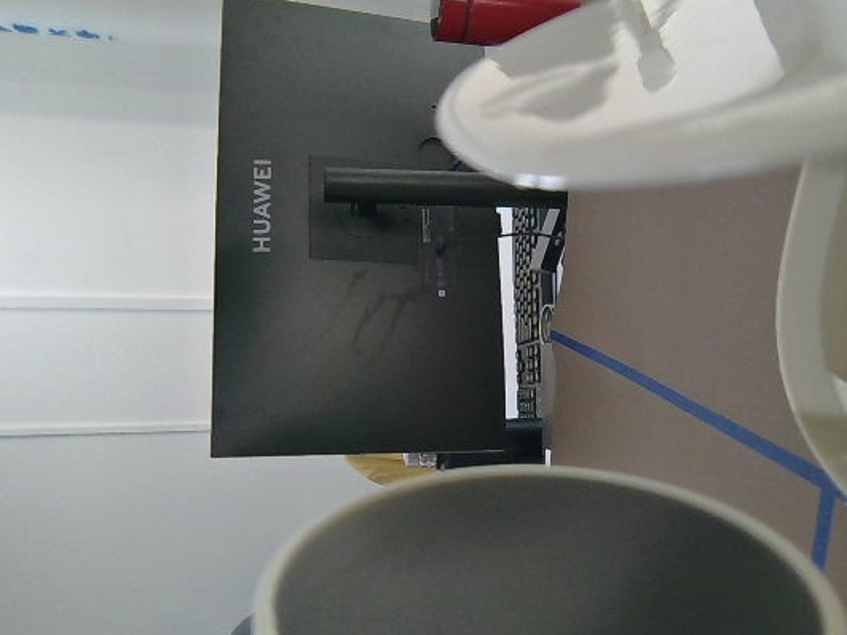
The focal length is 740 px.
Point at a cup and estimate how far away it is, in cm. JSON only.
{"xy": [487, 605], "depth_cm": 14.7}
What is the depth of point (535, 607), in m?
0.147
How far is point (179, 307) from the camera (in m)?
2.476
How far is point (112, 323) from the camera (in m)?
2.437
